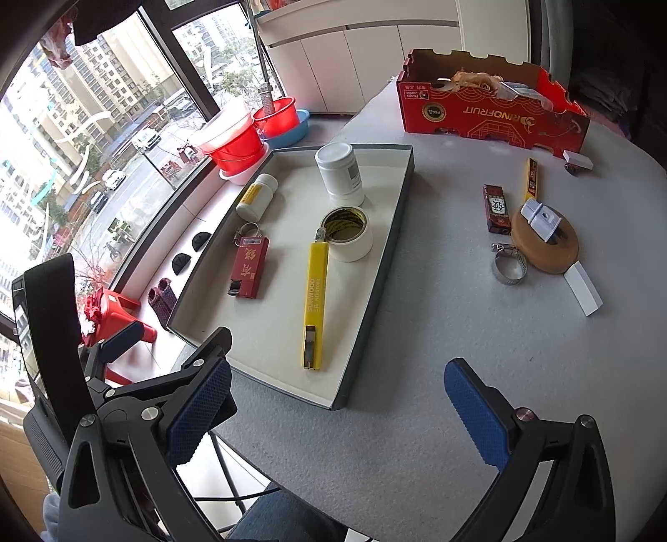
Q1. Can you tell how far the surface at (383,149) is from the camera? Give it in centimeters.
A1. about 27.7 centimeters

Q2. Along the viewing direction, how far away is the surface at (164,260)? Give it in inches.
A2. about 50.1 inches

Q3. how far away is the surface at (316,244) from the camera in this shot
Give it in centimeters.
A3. about 22.6 centimeters

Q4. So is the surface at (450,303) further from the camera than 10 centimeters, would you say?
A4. yes

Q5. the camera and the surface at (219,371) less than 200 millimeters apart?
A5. yes

